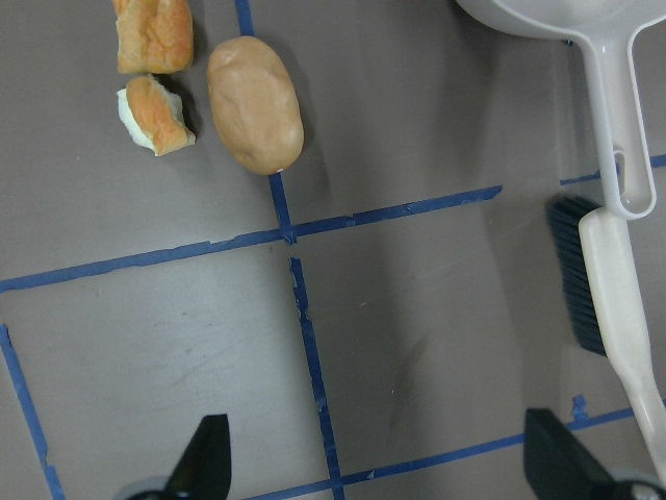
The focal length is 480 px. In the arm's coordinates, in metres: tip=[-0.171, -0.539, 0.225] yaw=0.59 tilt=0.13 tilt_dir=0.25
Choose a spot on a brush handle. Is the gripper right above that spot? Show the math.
Brush handle: pixel (605, 231)
Going straight down, the gripper lands at: (317, 276)
Error right in the image: about 0.215 m
Error up in the image: about 0.035 m
Image right, in the arm's axes = (cos(yaw), sin(yaw)) = (cos(0.59), sin(0.59)) = (0.831, 0.556)
Image up, in the arm's axes = (-sin(yaw), cos(yaw)) = (-0.556, 0.831)
Move = error right * image right + error up * image up = 0.215 * (0.831, 0.556) + 0.035 * (-0.556, 0.831) = (0.159, 0.149) m
Target = tip + move = (-0.171, -0.539) + (0.159, 0.149) = (-0.012, -0.390) m
Length of the move = sqrt(0.159^2 + 0.149^2) = 0.218 m
Lined up (within 0.02 m)? 0.218 >= 0.02, so no
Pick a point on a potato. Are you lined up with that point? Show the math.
Potato: pixel (255, 109)
Going straight down, the gripper lands at: (317, 276)
Error right in the image: about -0.042 m
Error up in the image: about 0.126 m
Image right, in the arm's axes = (cos(yaw), sin(yaw)) = (cos(0.59), sin(0.59)) = (0.831, 0.556)
Image up, in the arm's axes = (-sin(yaw), cos(yaw)) = (-0.556, 0.831)
Move = error right * image right + error up * image up = -0.042 * (0.831, 0.556) + 0.126 * (-0.556, 0.831) = (-0.105, 0.081) m
Target = tip + move = (-0.171, -0.539) + (-0.105, 0.081) = (-0.276, -0.458) m
Length of the move = sqrt((-0.105)^2 + 0.081^2) = 0.133 m
Lined up (within 0.02 m)? 0.133 >= 0.02, so no
